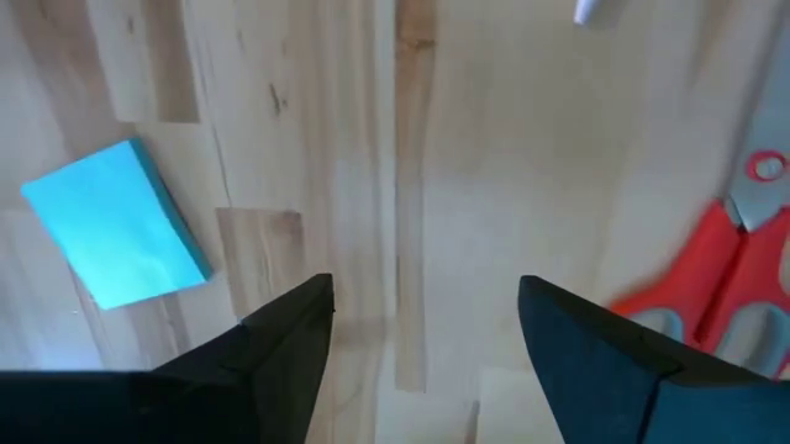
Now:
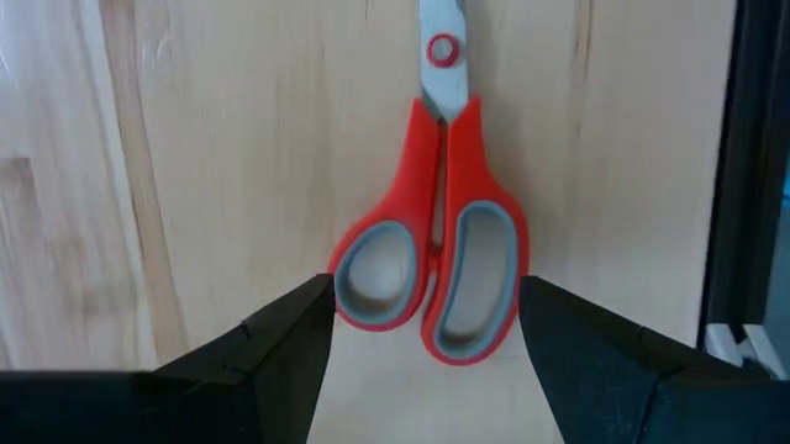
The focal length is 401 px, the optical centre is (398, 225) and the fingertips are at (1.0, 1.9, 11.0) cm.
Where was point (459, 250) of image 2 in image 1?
[725, 341]
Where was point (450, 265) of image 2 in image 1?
[714, 350]
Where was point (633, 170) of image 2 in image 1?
out of view
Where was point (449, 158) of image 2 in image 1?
[743, 263]
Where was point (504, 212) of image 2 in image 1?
[785, 318]
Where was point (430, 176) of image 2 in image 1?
[717, 276]
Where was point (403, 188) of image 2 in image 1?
[684, 282]
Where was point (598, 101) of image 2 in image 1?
out of view
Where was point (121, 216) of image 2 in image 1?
[382, 264]
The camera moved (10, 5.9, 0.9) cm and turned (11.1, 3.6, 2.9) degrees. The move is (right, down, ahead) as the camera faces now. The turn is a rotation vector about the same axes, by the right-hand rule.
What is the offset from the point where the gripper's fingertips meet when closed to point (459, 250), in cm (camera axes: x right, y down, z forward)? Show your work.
Same point in image 1: (725, 341)
Lens distortion: small
Corrected for the turn = (725, 341) rotated by (-11.1, -3.6, -2.9) degrees = (714, 406)
Shift in x = 714 - 459 = 255 px
Pixels from centre = 714 - 398 = 316 px
Depth = (focal length * move right - pixels from centre * move ahead) / shift = (401 * 10 - 316 * 0.9) / 255 = (4010 - 284.4) / 255 = 3725.6 / 255 = 14.6 cm
Right of the camera = (x - centre x) * depth / focal length = (459 - 398) * 14.6 / 401 = 2.2 cm
Down from the camera = (y - centre y) * depth / focal length = (250 - 225) * 14.6 / 401 = 0.9 cm
From the fingertips = (right, down, depth) - fingertips = (2.2, 0.9, 14.6) - (1.0, 1.9, 11.0) = (1.2, -1.0, 3.6) cm
Is that point where the fingertips would close? no
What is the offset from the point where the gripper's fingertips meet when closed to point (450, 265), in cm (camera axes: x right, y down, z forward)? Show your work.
Same point in image 1: (714, 350)
Lens distortion: small
Corrected for the turn = (714, 350) rotated by (-11.1, -3.6, -2.9) degrees = (705, 416)
Shift in x = 705 - 450 = 255 px
Pixels from centre = 705 - 398 = 307 px
Depth = (focal length * move right - pixels from centre * move ahead) / shift = (401 * 10 - 307 * 0.9) / 255 = (4010 - 276.3) / 255 = 3733.7 / 255 = 14.6 cm
Right of the camera = (x - centre x) * depth / focal length = (450 - 398) * 14.6 / 401 = 1.9 cm
Down from the camera = (y - centre y) * depth / focal length = (265 - 225) * 14.6 / 401 = 1.5 cm
From the fingertips = (right, down, depth) - fingertips = (1.9, 1.5, 14.6) - (1.0, 1.9, 11.0) = (0.9, -0.4, 3.6) cm
Is that point where the fingertips would close? no
